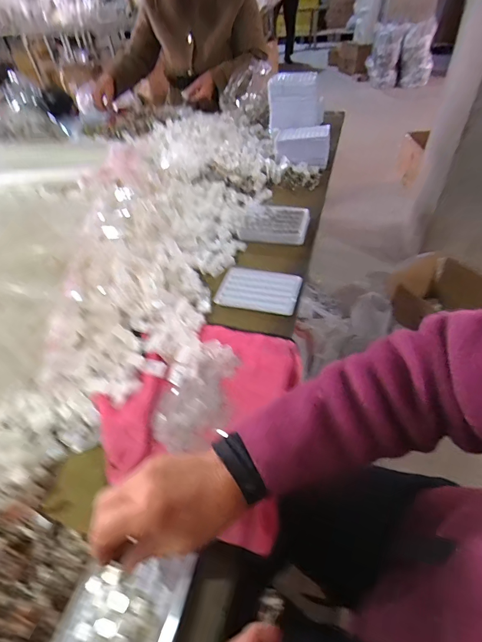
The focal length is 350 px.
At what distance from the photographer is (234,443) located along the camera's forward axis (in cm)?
31.1

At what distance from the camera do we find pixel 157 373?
0.470 meters

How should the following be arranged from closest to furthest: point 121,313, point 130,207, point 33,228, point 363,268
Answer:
point 121,313, point 33,228, point 130,207, point 363,268

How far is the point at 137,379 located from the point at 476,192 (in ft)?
5.805

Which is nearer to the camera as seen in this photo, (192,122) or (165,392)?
(165,392)

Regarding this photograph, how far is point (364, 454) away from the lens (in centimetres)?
31.2

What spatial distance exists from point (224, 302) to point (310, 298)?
840mm

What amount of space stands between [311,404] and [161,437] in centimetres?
20.1

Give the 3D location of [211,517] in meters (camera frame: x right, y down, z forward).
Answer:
(-0.023, 0.155, 0.274)

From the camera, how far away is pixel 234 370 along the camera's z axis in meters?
0.485

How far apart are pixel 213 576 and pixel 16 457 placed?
0.261 m

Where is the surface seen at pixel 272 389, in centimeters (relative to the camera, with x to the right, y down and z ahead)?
(4.2, 9.1, 46.6)

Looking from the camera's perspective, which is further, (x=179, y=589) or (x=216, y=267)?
(x=216, y=267)

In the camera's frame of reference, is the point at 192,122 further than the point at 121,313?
Yes

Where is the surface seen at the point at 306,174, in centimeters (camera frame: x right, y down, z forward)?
(16.0, -35.6, 84.2)

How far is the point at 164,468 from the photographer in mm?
289

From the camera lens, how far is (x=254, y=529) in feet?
1.265

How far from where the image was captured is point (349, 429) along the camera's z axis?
1.015ft

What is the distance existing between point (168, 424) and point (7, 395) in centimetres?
20.3

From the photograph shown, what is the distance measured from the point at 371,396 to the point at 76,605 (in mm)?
329

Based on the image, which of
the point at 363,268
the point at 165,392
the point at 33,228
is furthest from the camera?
the point at 363,268

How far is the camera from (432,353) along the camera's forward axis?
307mm

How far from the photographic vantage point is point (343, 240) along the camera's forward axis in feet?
5.981
